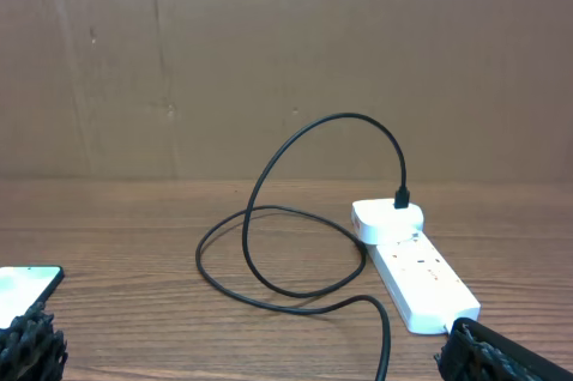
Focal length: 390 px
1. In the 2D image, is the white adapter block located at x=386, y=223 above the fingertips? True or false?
True.
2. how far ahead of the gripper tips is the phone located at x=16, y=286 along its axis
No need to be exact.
Approx. 24 centimeters.
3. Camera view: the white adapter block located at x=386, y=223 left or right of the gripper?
Right.
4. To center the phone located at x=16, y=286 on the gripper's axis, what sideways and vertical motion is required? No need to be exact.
24 centimeters to the left, then 17 centimeters down.
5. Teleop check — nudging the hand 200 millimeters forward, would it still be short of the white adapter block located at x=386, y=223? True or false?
True.
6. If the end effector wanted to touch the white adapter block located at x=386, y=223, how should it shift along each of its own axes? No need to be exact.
13 centimeters to the right, then 12 centimeters down, then 28 centimeters forward.
